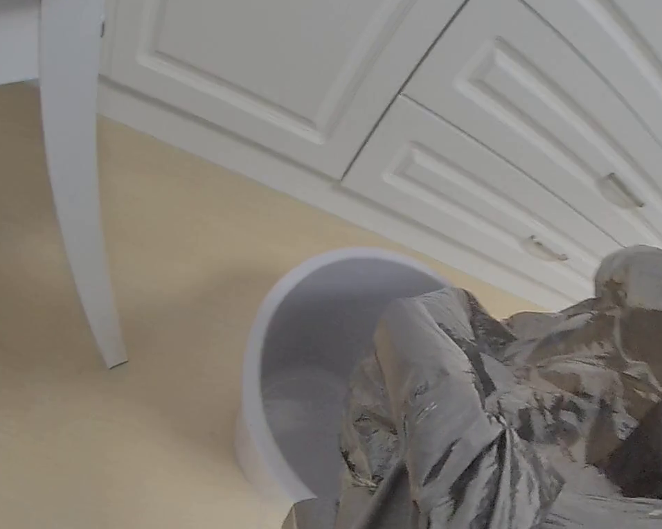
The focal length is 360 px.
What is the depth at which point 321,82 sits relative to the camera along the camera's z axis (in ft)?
1.488

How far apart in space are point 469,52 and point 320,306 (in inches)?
13.65

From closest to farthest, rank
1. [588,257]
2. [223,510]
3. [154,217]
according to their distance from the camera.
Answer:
[223,510]
[154,217]
[588,257]

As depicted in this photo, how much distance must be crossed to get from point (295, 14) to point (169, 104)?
0.244 metres

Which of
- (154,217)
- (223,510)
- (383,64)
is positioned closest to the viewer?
(223,510)

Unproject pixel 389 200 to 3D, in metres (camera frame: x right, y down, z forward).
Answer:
(0.095, -0.108, 0.593)

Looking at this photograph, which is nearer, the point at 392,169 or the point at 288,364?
the point at 288,364

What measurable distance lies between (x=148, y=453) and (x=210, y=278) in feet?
0.760

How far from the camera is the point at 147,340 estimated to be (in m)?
0.421

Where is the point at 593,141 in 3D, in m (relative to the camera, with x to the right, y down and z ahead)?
(0.373, -0.189, 0.416)

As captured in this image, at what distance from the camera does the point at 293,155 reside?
0.558 metres

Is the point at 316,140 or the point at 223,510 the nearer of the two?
the point at 223,510

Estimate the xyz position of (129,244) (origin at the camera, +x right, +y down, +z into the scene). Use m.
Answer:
(-0.273, -0.028, 0.475)

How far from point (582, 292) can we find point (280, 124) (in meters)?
0.724

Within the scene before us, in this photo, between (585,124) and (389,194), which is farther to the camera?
(389,194)

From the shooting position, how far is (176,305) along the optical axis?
45.8 cm

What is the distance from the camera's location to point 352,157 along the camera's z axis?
0.539 meters

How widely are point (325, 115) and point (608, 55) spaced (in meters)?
0.389

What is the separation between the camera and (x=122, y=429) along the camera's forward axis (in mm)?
358

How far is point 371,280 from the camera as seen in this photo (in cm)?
32.5

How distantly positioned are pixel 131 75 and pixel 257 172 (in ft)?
0.819

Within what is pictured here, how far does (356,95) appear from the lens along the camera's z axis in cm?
46.0

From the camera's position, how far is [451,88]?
0.420m
